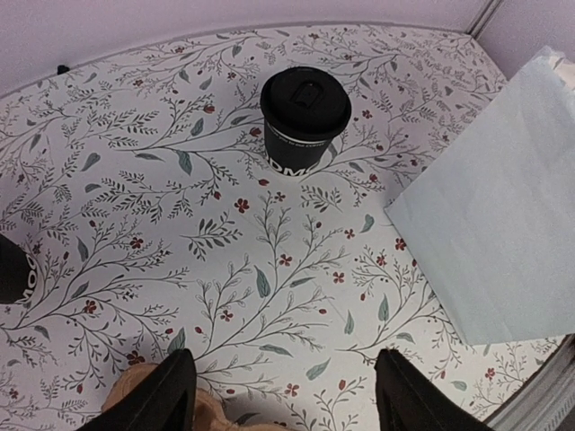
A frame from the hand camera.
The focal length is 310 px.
Input: Could you check if the takeout coffee seen at 305,112 is closer to the camera than 20 cm?
Output: no
Input: What depth does the camera see point 87,92 at (centimeters)?
Output: about 37.8 cm
Input: is point 56,182 closer than 10 cm to the camera
Output: no
Input: Which of the two, point 533,312 or point 532,111, is further from the camera?
Output: point 533,312
Input: Compared with point 349,352, is point 196,141 closer to the camera?
Output: no
Input: distance from the takeout coffee seen at 305,112 to point 532,111 (centimeters)?
Output: about 18.5 cm
Input: If I'm looking through this camera, how far away is point 386,313 (centimeters)?
Output: about 32.4 cm
Input: For the log: distance between point 386,313 and point 349,352 (centimeters)?
Output: about 6.3 cm
